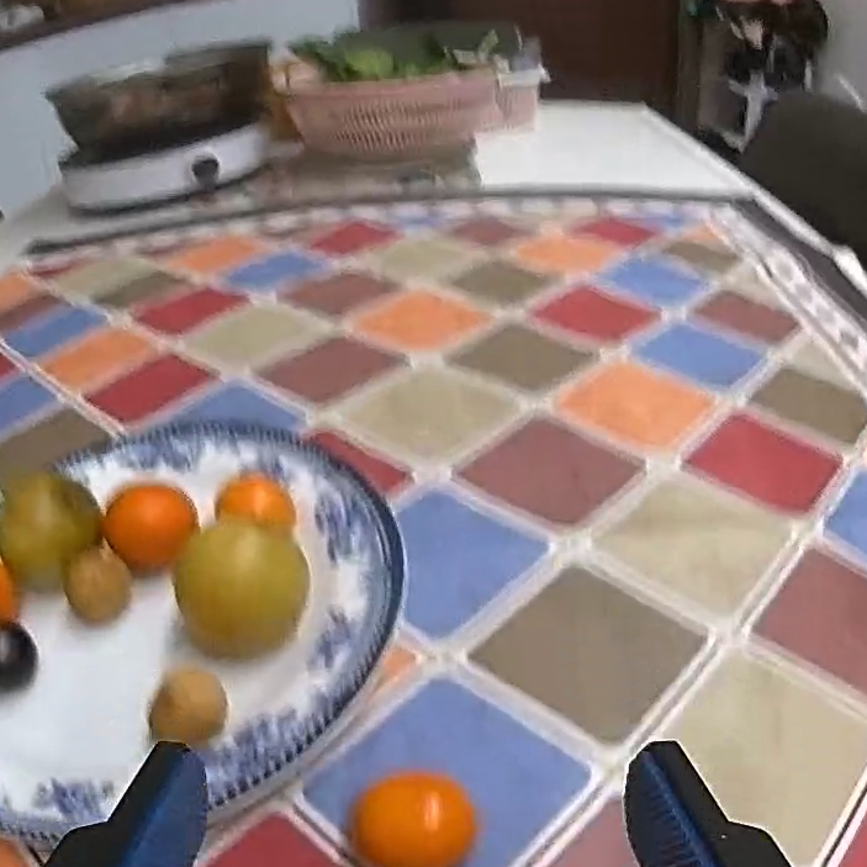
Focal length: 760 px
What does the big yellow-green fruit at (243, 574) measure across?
roughly 4.7 centimetres
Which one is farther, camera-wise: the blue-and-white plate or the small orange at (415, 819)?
the blue-and-white plate
